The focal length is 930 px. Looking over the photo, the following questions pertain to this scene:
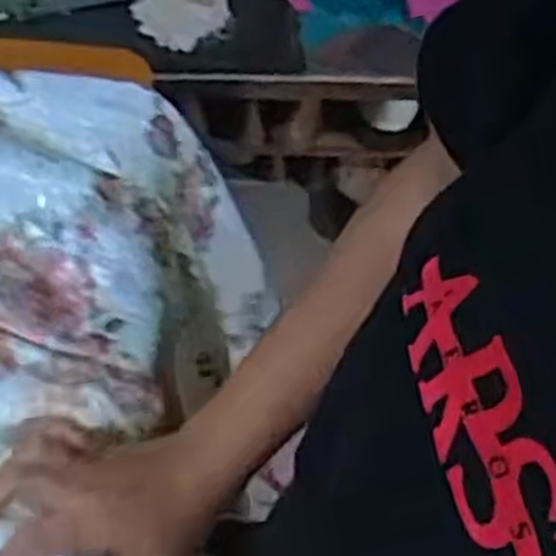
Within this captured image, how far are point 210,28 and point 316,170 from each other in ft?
1.323

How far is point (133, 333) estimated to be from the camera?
0.637 metres

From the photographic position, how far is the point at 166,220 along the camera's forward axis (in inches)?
27.35

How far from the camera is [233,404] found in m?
0.522

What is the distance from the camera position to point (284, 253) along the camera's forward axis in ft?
4.674

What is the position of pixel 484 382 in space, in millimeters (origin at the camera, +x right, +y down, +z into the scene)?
(53, 26, 248)

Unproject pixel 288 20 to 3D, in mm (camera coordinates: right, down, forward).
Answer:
(11, -261, 921)

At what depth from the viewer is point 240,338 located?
0.990 meters

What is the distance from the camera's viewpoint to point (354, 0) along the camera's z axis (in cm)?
92.9

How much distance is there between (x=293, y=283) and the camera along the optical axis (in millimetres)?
1443

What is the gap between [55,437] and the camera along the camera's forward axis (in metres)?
0.518

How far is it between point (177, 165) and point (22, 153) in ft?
0.404

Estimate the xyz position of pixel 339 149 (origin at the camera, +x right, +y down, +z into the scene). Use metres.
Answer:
(0.076, -0.160, 1.151)

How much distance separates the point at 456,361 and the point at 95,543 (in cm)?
30.6

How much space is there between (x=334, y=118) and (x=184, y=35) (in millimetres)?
278

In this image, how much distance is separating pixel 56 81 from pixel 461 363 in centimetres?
53.4

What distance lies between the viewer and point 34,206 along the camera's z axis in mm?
659
